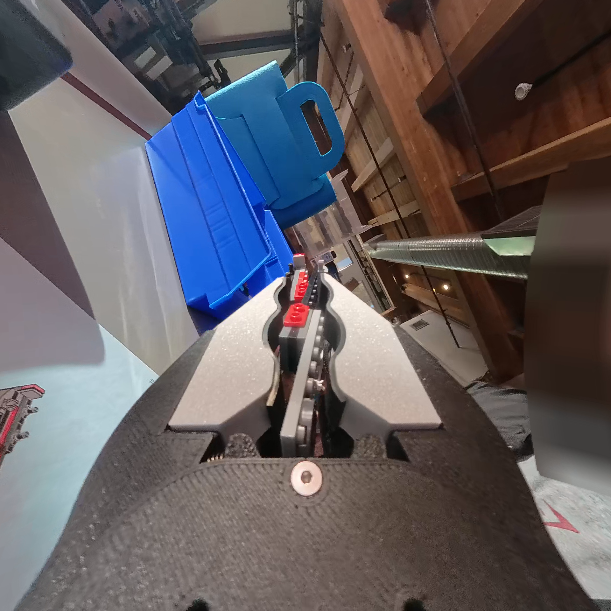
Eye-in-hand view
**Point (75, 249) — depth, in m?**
~0.164m

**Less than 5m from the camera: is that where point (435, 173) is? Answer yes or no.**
yes

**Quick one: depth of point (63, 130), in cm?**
~21.0cm

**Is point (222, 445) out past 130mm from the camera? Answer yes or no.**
no

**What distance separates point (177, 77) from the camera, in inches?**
~142.8in

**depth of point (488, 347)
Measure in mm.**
~4056mm

